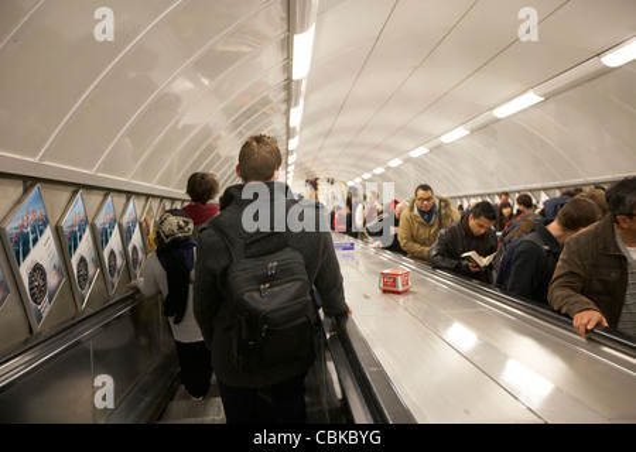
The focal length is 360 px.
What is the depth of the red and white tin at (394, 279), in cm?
396.7
